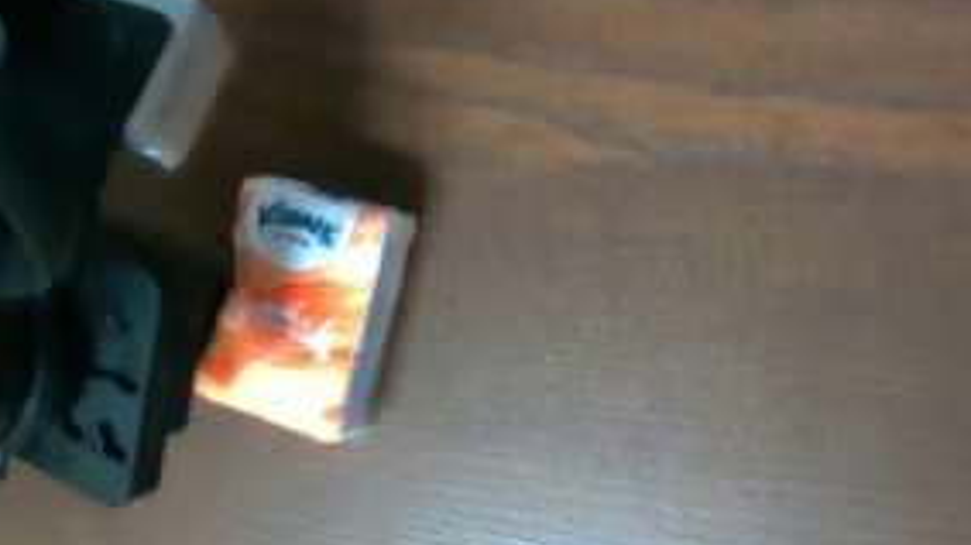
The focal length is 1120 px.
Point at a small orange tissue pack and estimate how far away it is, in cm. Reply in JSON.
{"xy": [293, 354], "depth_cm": 34.6}
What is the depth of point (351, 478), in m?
0.372
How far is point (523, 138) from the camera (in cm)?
34.2
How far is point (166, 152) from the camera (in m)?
0.290
